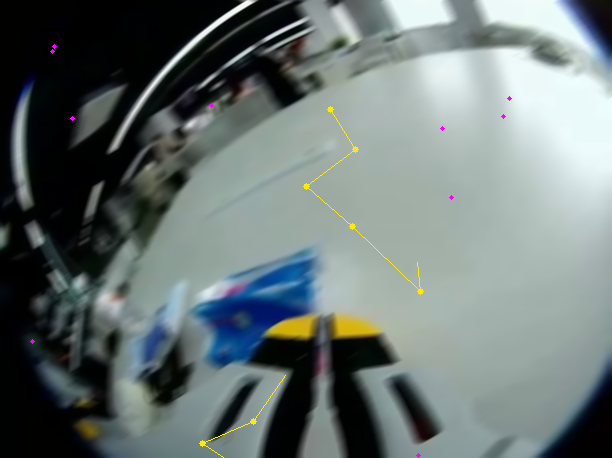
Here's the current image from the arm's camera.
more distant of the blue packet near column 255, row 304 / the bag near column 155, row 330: bag
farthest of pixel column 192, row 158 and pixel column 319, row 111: pixel column 192, row 158
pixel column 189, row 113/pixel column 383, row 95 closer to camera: pixel column 383, row 95
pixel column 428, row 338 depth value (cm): 10
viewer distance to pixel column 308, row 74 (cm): 230
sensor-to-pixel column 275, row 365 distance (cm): 6
